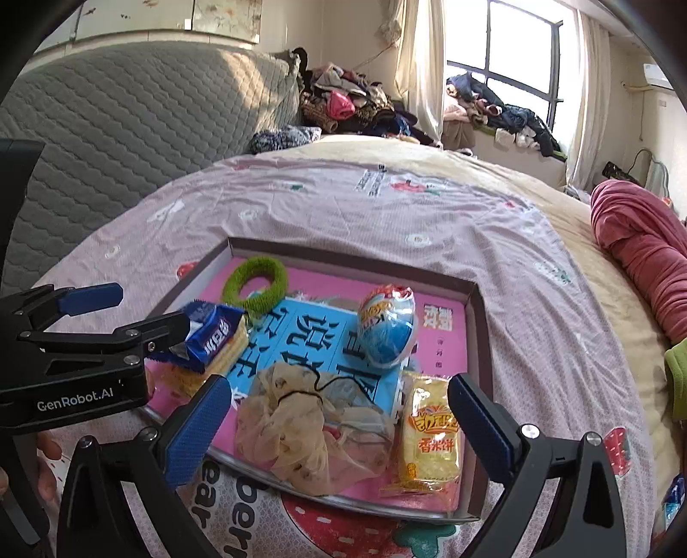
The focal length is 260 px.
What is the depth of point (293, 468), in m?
0.120
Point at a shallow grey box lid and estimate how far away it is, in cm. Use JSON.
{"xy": [477, 326], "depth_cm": 22.4}
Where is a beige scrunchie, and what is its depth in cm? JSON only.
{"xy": [314, 429], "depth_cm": 12.9}
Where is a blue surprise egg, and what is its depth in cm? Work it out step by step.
Location: (386, 326)
Edge pixels: (387, 285), (387, 369)
Apparent size = 369 - 285 = 84 px
Actual size ≈ 6.5 cm
Depth = focal length * actual size / apparent size = 260 * 6.5 / 84 = 20.1 cm
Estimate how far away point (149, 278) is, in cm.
28.7
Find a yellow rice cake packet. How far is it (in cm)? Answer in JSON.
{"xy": [432, 429], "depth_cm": 14.4}
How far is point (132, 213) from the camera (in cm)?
42.0
